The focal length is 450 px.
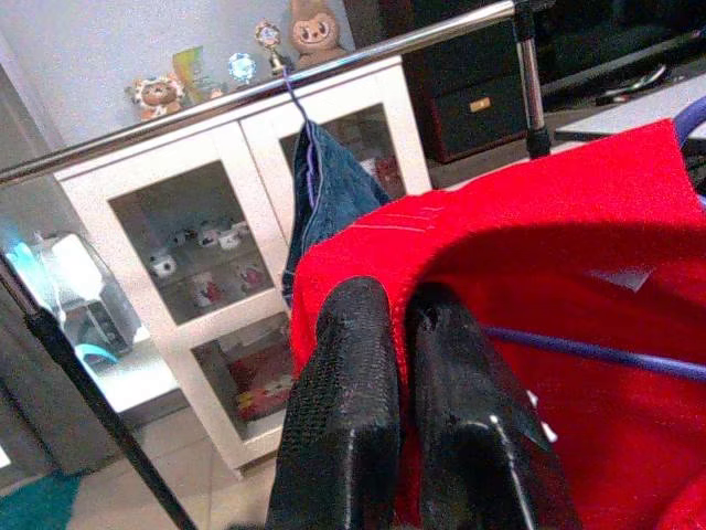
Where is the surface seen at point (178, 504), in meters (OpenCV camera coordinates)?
(-0.294, 0.388, 0.721)

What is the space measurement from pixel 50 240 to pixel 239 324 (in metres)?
0.605

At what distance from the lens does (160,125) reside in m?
0.502

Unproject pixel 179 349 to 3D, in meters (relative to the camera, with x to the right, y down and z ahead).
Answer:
(-0.382, 0.179, 0.949)

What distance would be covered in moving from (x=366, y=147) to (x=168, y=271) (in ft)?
1.644

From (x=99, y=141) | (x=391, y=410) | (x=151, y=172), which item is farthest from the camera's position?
(x=151, y=172)

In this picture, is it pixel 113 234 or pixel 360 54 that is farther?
pixel 113 234

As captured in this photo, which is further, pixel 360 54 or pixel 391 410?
pixel 360 54

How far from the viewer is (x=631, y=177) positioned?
0.070 m

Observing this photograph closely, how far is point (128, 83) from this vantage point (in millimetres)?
1073

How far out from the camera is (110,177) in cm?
81.5

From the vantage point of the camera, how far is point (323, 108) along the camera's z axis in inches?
34.98

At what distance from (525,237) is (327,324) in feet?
0.120

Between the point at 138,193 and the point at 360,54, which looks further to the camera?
the point at 138,193

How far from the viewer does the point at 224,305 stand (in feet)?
3.287

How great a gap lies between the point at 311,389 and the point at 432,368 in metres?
0.018

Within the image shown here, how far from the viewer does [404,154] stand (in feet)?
3.161

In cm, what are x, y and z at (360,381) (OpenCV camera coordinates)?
(0.0, 1.6, 6.2)

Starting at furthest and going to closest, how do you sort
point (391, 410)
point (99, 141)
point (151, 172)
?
1. point (151, 172)
2. point (99, 141)
3. point (391, 410)

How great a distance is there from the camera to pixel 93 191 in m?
0.815

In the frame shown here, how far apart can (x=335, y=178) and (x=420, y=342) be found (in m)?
0.473

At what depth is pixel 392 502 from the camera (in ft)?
0.203

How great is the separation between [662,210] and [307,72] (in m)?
0.505
